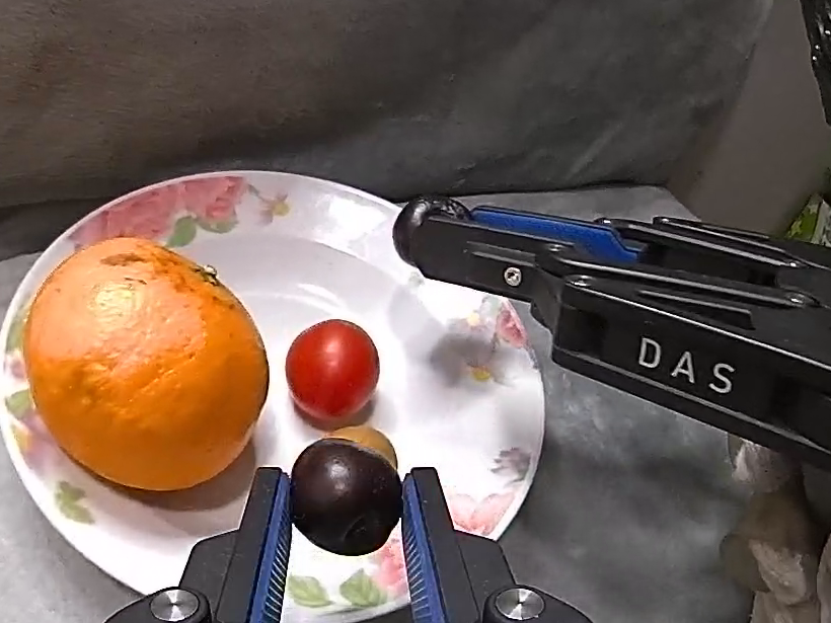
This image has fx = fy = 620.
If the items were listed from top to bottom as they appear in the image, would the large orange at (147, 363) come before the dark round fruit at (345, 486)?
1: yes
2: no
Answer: 1
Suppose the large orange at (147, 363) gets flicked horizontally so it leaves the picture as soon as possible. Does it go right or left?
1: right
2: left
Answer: 2
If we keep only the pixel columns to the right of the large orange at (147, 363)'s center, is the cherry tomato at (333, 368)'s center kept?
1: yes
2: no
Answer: 1
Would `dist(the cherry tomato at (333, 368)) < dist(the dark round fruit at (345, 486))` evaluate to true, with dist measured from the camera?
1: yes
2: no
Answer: 2
